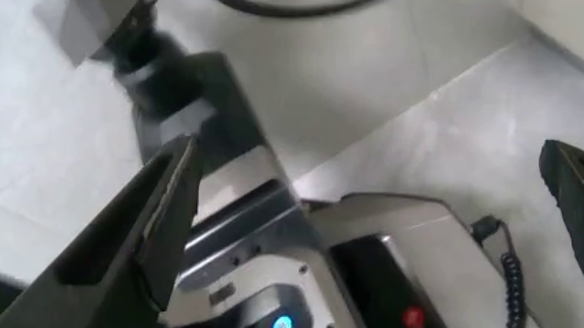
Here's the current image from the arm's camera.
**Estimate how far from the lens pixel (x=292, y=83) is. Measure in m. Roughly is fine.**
Approx. 0.80 m.

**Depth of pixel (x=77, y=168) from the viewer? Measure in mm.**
Approx. 736 mm.

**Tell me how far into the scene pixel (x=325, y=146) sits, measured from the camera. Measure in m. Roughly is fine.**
Approx. 0.95 m.

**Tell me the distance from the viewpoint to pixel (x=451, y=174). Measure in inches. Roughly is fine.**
Approx. 33 in.

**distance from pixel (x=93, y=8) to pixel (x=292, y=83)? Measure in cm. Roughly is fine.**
Approx. 45 cm.

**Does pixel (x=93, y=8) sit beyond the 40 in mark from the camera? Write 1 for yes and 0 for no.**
0

